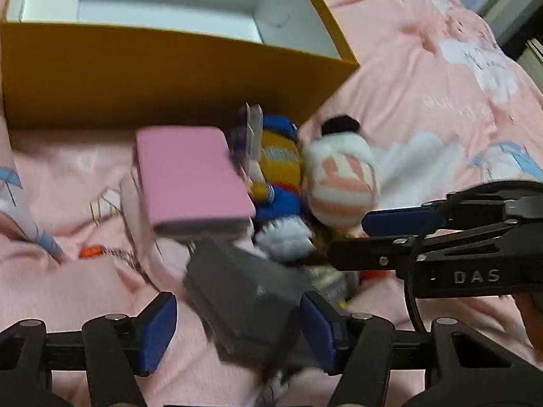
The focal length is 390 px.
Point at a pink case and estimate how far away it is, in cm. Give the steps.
Position in the image: (193, 181)
Edges: (141, 185), (243, 180)
Size in pixels = sqrt((243 - 141)^2 + (185 - 180)^2) = 102 px
Real size: about 7.2 cm
Depth = focal length * real size / size in pixels = 390 * 7.2 / 102 = 27.5 cm
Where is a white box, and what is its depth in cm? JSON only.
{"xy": [47, 8], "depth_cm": 31.4}
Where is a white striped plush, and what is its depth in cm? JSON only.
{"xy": [344, 178], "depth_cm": 27.6}
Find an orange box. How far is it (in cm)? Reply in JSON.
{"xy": [154, 71], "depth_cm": 27.1}
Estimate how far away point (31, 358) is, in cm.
7.2
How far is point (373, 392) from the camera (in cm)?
6.7
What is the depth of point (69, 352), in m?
0.087
